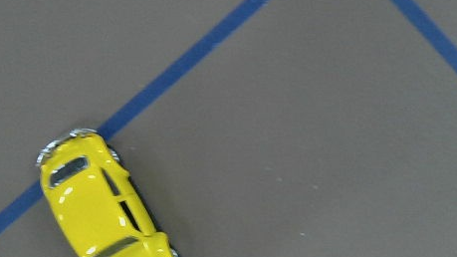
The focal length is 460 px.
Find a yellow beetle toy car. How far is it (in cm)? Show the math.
Position in the image: (109, 225)
Edges: (70, 244), (143, 200)
Span in the image = sqrt((143 - 70)^2 + (244 - 200)^2) = 85 px
Real span ≈ 4.4 cm
Distance = focal length * real span / span in the image = 460 * 4.4 / 85 = 23.8 cm
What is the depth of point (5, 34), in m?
0.265
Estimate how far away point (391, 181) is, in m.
0.260
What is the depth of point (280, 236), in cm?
26.2
